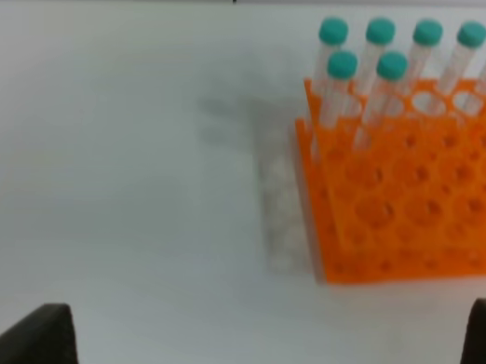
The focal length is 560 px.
How much does the wrist need to advance for the fingertips to be even with the cap at (381,29)?
(1) 13.0 inches
(2) 21.1 inches
1
What is the distance that the fingertips are from the test tube rack at (443,199)?
(1) 12.9 inches
(2) 6.0 inches
1
Need the vertical delta between the gripper's pointing axis and the cap at (381,29) in end-effector coordinates.
(1) down: 1.1 inches
(2) up: 1.1 inches
2
Check whether the cap at (381,29) lies right of the TCP.
(1) Yes
(2) No
1
